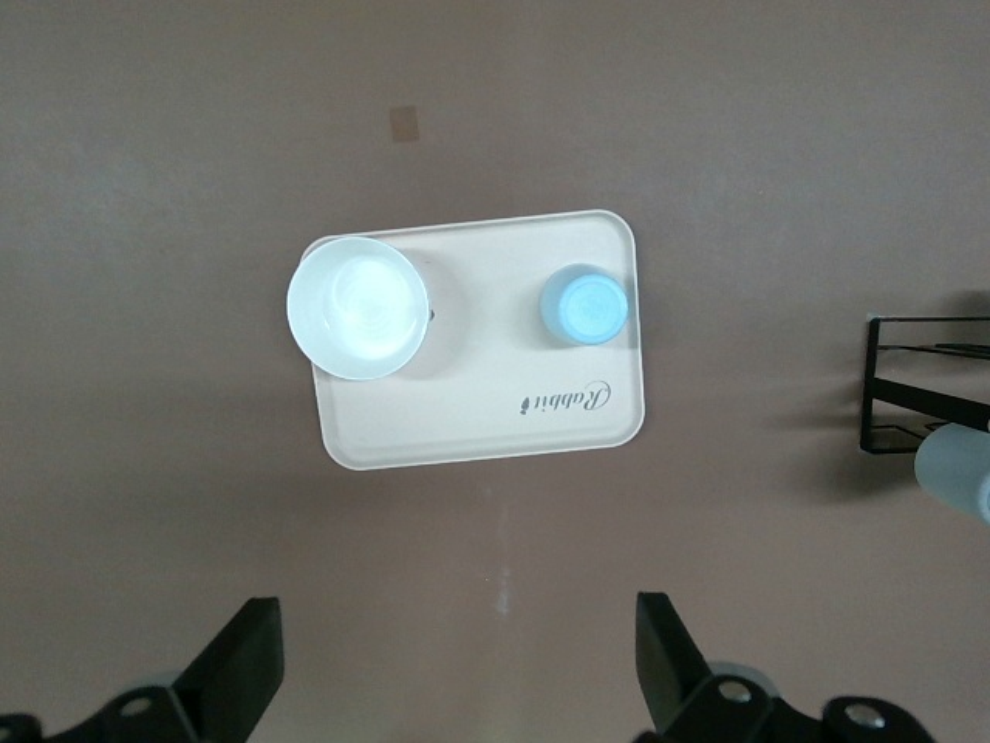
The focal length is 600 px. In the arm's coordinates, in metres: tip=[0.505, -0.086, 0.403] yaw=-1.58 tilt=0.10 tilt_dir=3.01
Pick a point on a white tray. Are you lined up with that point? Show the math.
White tray: pixel (489, 362)
Going straight down, the gripper lands at: (494, 364)
Error right in the picture ≈ -0.005 m
Error up in the picture ≈ 0.002 m
Picture right, in the arm's axes = (cos(yaw), sin(yaw)) = (cos(-1.58), sin(-1.58)) = (-0.009, -1.000)
Picture up, in the arm's axes = (-sin(yaw), cos(yaw)) = (1.000, -0.009)
Move = error right · picture right + error up · picture up = -0.005 · (-0.009, -1.000) + 0.002 · (1.000, -0.009) = (0.002, 0.005) m
Target = tip + move = (0.505, -0.086) + (0.002, 0.005) = (0.507, -0.081) m
Distance to move = √(0.002² + 0.005²) = 0.005 m
Lined up (within 0.02 m)? 0.005 < 0.02, so yes
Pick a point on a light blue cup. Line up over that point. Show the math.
Light blue cup: pixel (582, 302)
Going straight down, the gripper lands at: (494, 364)
Error right in the picture ≈ 0.071 m
Error up in the picture ≈ 0.064 m
Picture right, in the arm's axes = (cos(yaw), sin(yaw)) = (cos(-1.58), sin(-1.58)) = (-0.009, -1.000)
Picture up, in the arm's axes = (-sin(yaw), cos(yaw)) = (1.000, -0.009)
Move = error right · picture right + error up · picture up = 0.071 · (-0.009, -1.000) + 0.064 · (1.000, -0.009) = (0.063, -0.072) m
Target = tip + move = (0.505, -0.086) + (0.063, -0.072) = (0.568, -0.158) m
Distance to move = √(0.063² + (-0.072)²) = 0.096 m
Lined up before moving (within 0.02 m)? 0.096 ≥ 0.02, so no
